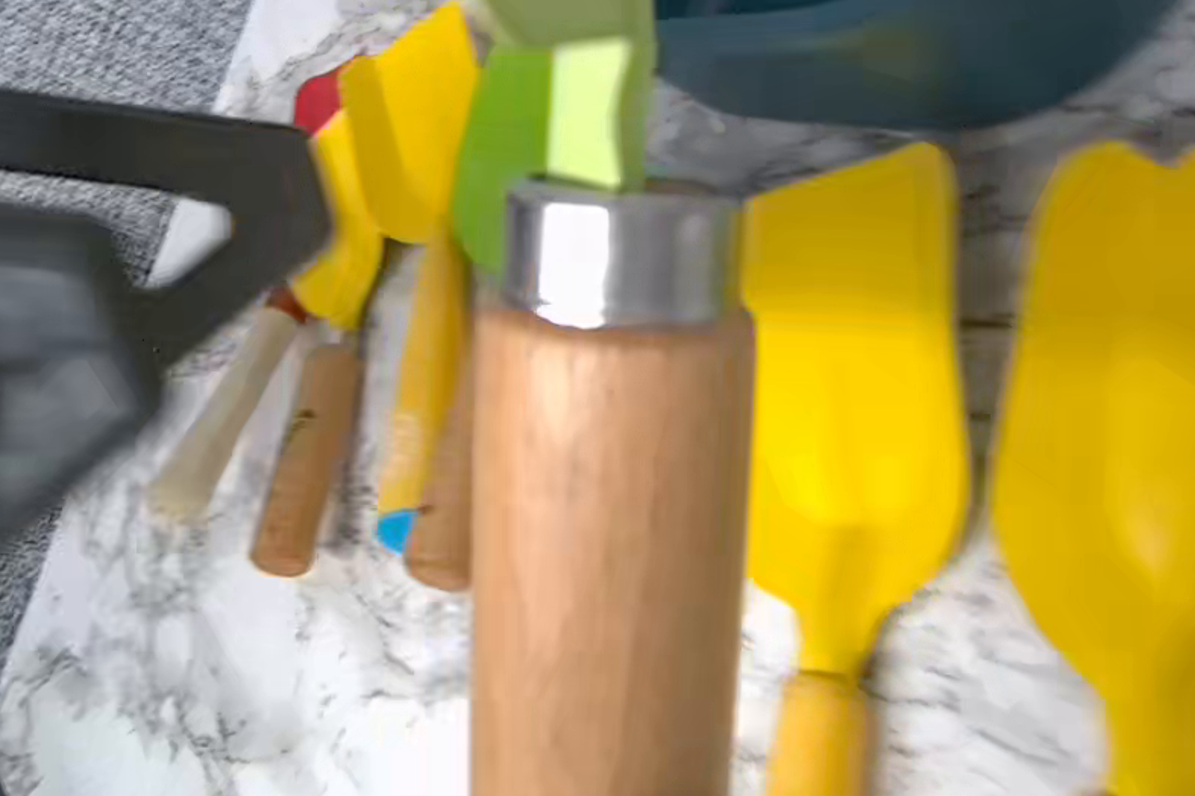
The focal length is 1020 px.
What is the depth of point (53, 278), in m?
0.074
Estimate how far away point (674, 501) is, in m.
0.072
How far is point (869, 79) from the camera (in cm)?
20.3
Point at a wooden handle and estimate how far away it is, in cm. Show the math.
Pixel: (614, 413)
Opposite edges: (471, 779), (726, 785)
Apparent size = √((726 − 471)² + (785 − 779)²) = 255 px
True size ≈ 1.9 cm
Depth = focal length × true size / apparent size = 1020 × 1.9 / 255 = 7.6 cm
